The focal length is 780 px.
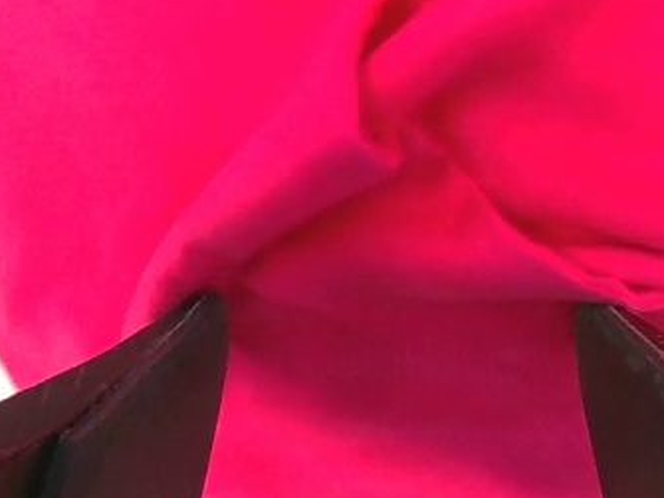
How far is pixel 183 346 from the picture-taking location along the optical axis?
12.3cm

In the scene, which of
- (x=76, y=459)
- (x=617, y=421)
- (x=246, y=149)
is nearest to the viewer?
(x=76, y=459)

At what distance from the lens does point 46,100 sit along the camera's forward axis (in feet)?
0.49

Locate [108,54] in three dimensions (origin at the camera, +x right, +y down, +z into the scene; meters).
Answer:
(-0.040, -0.035, 0.143)

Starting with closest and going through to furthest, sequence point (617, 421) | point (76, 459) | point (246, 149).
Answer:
point (76, 459) < point (617, 421) < point (246, 149)

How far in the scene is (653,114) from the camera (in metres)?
0.12

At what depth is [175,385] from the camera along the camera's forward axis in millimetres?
119

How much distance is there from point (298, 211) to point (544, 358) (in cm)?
5.3

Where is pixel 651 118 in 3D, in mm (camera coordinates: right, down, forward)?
(52, -21, 122)

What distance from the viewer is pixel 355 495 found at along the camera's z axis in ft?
0.56

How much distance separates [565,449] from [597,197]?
5.4 cm

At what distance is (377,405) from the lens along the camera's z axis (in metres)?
0.16

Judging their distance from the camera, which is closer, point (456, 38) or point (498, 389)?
point (456, 38)

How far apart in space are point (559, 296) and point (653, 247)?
1.8cm

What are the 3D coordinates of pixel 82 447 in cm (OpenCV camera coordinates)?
(-2.6, 2.1, 8.7)

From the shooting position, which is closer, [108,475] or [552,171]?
[108,475]

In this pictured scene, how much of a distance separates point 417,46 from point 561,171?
3.2 cm

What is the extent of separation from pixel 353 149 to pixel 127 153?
46mm

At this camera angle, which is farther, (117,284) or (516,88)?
(117,284)

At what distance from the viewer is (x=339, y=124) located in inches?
5.06

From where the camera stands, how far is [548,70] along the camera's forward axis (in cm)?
12.3

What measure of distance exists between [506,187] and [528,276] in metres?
0.02

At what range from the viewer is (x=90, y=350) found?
16.7 cm
